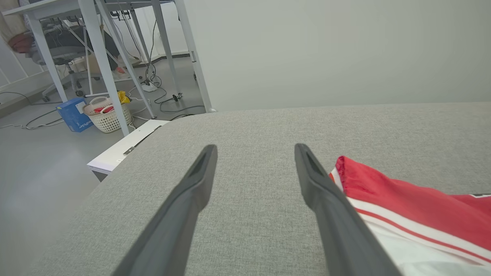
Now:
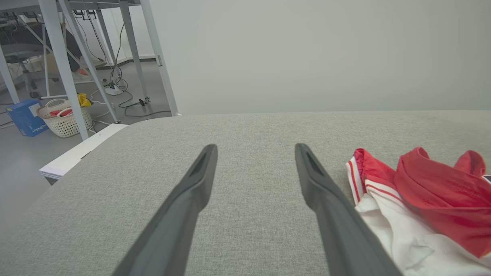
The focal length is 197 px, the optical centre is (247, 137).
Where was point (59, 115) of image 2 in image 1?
[102, 112]
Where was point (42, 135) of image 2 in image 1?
[88, 131]
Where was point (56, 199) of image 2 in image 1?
[105, 198]
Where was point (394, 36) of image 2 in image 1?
[457, 14]
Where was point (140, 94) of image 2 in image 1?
[173, 90]
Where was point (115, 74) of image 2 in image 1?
[150, 71]
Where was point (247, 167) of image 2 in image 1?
[295, 170]
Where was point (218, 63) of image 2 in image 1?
[253, 55]
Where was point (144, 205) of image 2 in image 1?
hidden
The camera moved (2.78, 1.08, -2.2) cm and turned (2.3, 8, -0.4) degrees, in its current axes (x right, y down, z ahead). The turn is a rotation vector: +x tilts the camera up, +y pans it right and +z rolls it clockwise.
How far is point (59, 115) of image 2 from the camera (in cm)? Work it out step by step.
Same point in image 1: (102, 112)
Lens distortion: too large to triangulate
Depth by eye: about 110.9 cm
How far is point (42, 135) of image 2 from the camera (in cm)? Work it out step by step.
Same point in image 1: (88, 131)
Lens distortion: too large to triangulate
Depth by eye: about 126.5 cm
